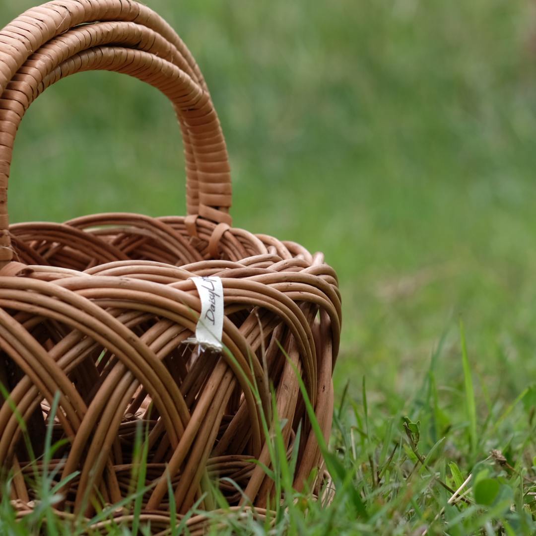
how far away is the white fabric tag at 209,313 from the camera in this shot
Approximately 61.3 centimeters.
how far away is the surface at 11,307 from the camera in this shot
Approximately 60.5 centimeters.
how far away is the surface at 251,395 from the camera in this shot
Approximately 63.6 centimeters.
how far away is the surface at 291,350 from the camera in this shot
Approximately 66.9 centimeters.
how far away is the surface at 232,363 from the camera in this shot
Approximately 62.3 centimeters.
